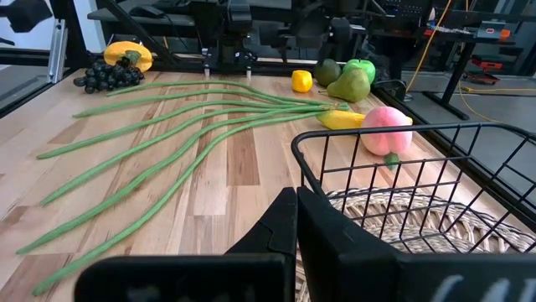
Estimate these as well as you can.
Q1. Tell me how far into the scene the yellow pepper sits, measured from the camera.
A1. It's roughly 632 mm from the lens.

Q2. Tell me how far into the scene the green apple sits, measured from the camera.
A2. It's roughly 662 mm from the lens.

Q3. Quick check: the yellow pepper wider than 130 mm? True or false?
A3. False.

